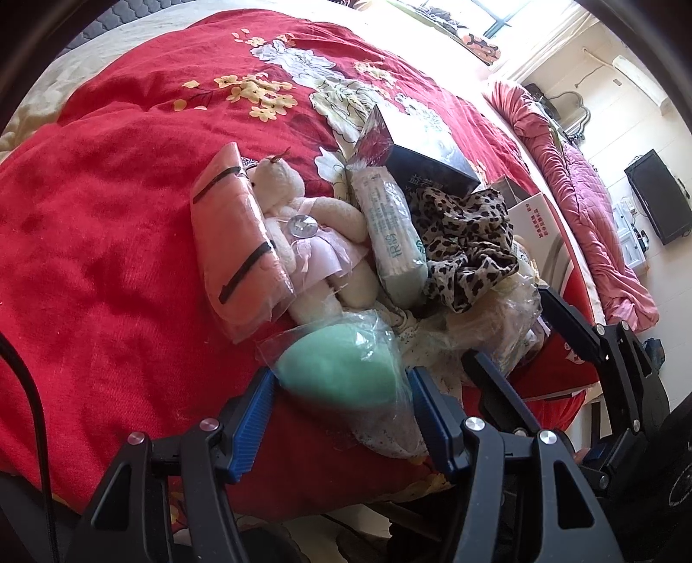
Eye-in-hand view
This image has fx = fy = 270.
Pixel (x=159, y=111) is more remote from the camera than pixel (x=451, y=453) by 70 millimetres.
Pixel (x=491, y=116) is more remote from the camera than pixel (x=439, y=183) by 461 millimetres.
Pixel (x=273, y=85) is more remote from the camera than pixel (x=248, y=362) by 78 millimetres.
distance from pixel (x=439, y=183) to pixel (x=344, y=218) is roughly 78 millimetres
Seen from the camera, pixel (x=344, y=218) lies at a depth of 135 millimetres.
